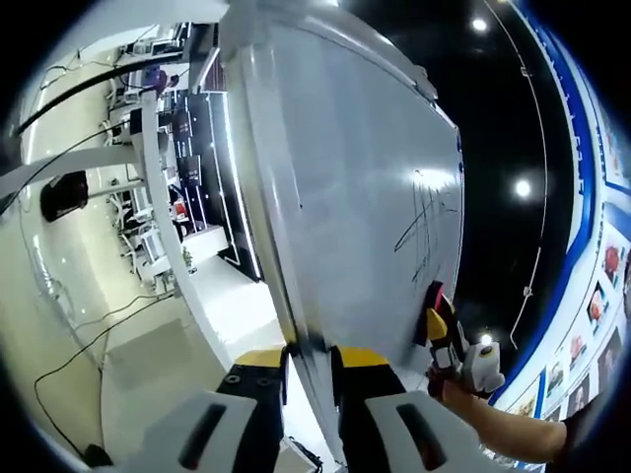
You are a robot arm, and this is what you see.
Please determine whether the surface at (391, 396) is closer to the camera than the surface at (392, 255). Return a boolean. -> True
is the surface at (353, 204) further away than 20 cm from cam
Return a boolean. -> False
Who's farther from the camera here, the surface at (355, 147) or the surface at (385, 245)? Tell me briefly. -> I think the surface at (385, 245).
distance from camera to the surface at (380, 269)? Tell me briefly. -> 13.3 cm, roughly.
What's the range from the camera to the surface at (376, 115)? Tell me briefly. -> Estimated at 11.2 cm.
